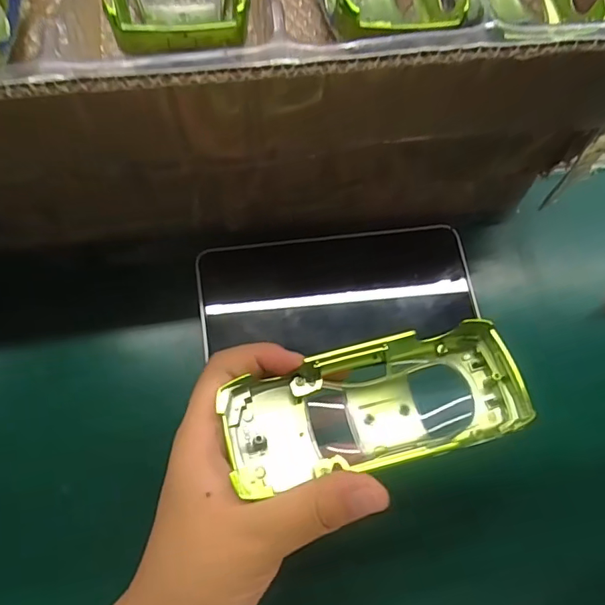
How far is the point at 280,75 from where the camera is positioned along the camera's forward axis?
6.88 inches

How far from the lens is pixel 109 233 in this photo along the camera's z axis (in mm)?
261

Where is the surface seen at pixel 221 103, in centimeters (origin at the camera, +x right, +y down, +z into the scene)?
(-3.0, -7.3, 17.9)

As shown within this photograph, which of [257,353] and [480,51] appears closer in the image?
[480,51]

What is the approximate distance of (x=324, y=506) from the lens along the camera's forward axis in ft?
0.591

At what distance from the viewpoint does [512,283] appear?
0.314 meters

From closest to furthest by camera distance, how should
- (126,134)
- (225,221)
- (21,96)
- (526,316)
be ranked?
(21,96), (126,134), (225,221), (526,316)

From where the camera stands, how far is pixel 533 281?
0.312 m

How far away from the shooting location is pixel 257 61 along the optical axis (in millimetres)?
171

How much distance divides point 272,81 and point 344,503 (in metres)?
0.156

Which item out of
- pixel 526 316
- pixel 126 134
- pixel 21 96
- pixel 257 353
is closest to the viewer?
pixel 21 96

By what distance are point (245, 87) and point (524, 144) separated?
0.152 meters

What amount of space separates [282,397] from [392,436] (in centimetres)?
5.6

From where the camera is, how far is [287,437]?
22.0 centimetres

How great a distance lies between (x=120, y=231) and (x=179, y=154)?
8.0cm

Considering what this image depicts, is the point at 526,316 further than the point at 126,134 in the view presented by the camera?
Yes

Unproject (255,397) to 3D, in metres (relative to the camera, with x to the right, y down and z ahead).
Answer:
(-0.021, 0.044, 0.224)

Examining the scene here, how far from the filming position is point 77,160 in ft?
0.669

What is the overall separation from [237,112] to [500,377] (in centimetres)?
16.3

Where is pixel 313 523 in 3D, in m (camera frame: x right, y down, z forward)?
(0.004, 0.082, 0.180)

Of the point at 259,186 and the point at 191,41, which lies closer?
the point at 191,41

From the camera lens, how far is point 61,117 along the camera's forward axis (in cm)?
17.7

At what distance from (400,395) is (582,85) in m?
0.157
